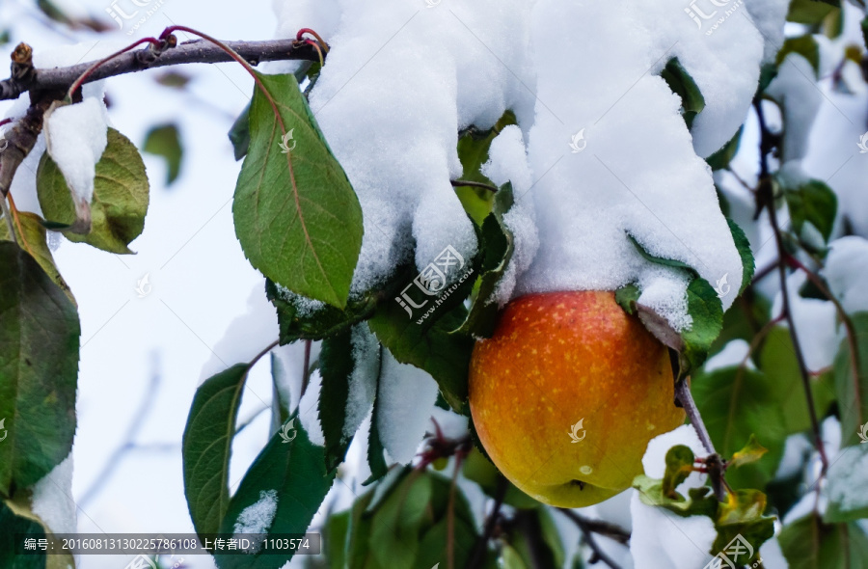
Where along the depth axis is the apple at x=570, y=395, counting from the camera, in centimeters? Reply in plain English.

It's 28.8 centimeters away.

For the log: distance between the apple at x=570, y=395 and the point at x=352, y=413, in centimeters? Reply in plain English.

The distance is about 7.7 centimeters.

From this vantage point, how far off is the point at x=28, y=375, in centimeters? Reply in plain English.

Around 28.6 centimeters.

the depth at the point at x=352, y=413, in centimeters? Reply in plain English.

I'd say 32.7 centimeters.

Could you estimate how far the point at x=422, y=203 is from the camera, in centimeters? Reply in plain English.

Its depth is about 29.2 centimeters.

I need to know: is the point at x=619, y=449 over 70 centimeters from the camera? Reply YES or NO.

NO

